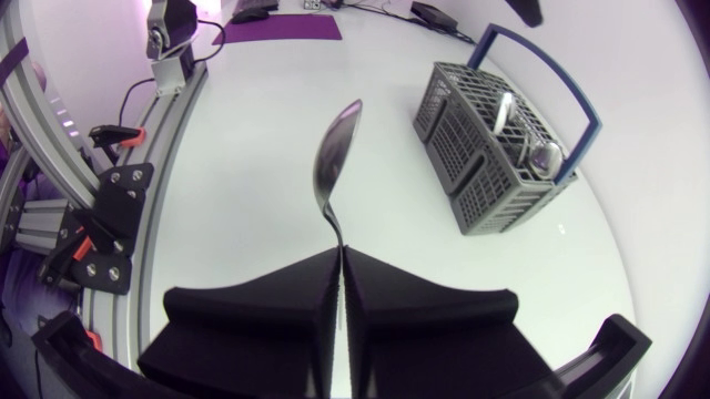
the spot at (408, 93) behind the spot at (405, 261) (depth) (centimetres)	20
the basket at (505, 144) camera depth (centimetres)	22
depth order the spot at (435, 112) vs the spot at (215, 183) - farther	spot at (435, 112)
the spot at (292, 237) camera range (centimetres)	26
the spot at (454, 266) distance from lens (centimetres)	27
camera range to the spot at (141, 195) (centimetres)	21
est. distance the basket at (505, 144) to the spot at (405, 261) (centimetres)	17
